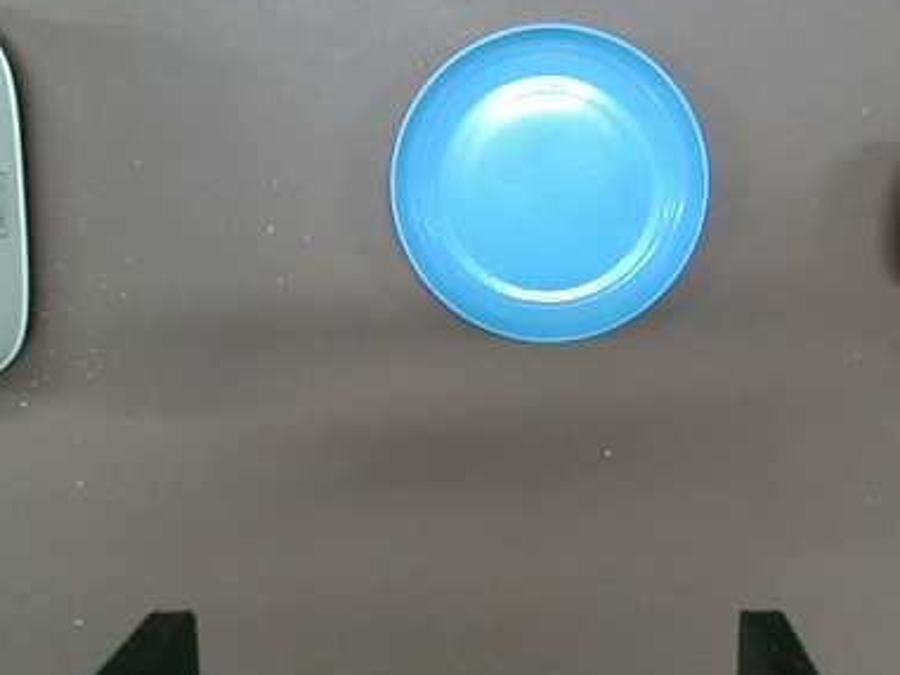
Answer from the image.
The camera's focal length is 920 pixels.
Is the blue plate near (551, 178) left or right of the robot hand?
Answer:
Right
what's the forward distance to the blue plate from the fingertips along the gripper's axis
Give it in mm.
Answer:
Roughly 433 mm
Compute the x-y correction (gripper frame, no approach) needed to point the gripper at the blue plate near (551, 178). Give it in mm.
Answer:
Right by 23 mm, up by 93 mm
